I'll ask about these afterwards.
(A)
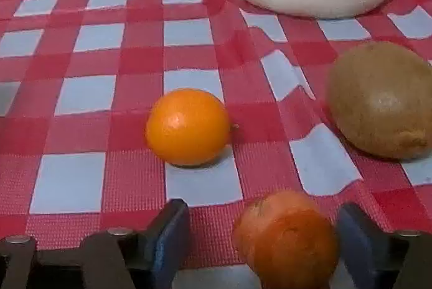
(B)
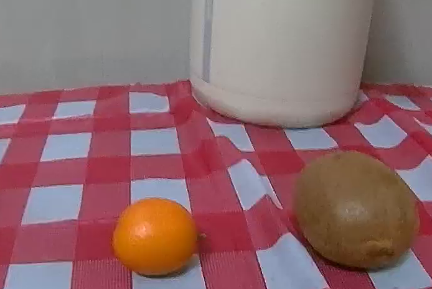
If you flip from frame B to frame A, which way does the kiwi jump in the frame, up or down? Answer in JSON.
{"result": "up"}
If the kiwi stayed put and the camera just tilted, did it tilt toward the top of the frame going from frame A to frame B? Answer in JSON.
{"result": "yes"}
